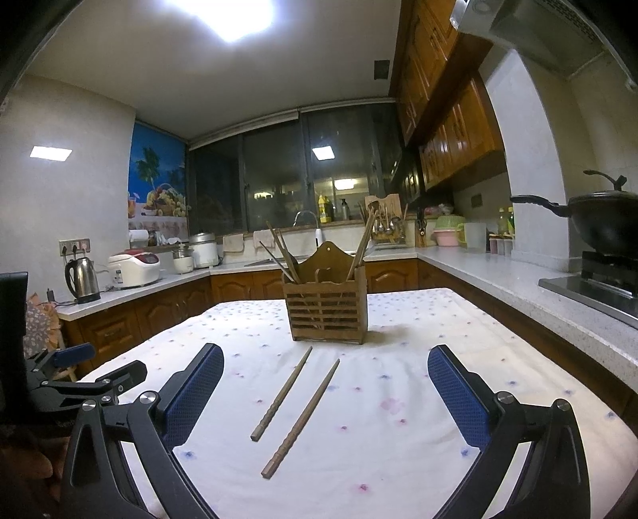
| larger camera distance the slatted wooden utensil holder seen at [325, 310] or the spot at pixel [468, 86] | The spot at pixel [468, 86]. |
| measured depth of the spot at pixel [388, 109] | 1.91 m. |
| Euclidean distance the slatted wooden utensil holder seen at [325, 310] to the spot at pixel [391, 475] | 0.31 m. |
